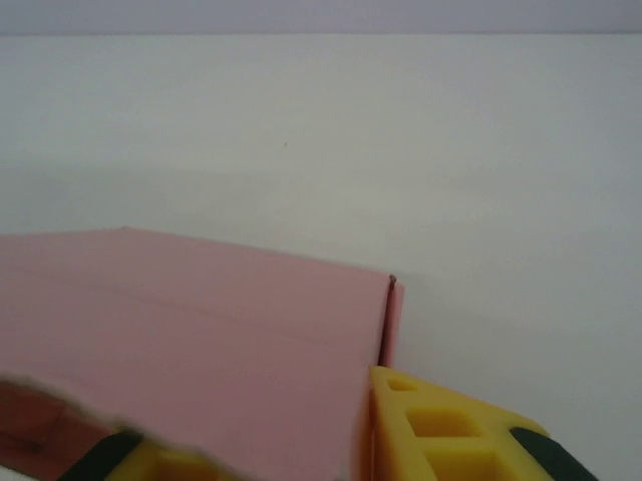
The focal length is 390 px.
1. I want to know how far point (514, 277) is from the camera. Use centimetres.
21.9 cm
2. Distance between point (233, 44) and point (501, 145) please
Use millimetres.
328 mm
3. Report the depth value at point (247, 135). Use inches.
13.0 in
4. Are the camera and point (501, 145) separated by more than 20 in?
no
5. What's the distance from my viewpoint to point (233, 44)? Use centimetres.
45.5 cm
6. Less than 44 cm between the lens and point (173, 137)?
yes
